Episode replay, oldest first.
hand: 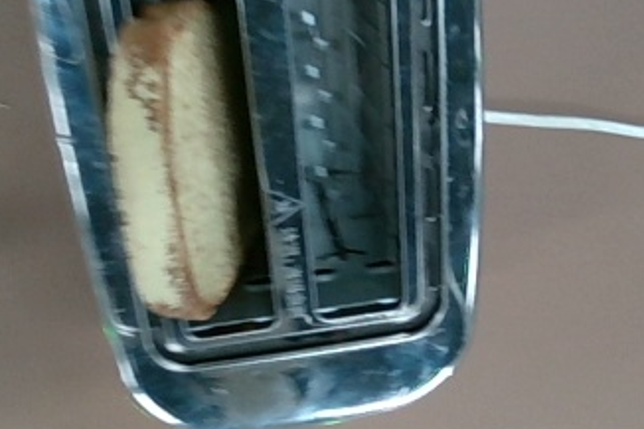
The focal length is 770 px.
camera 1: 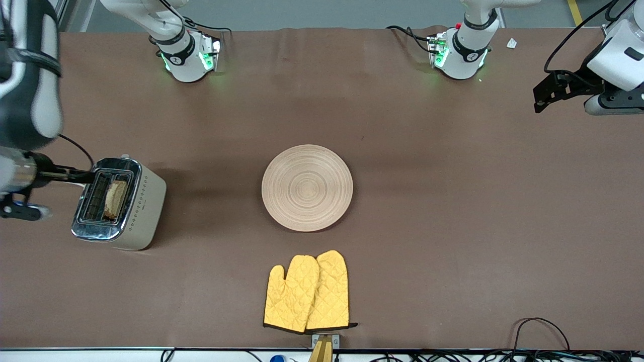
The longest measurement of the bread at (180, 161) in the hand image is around 10.6 centimeters.
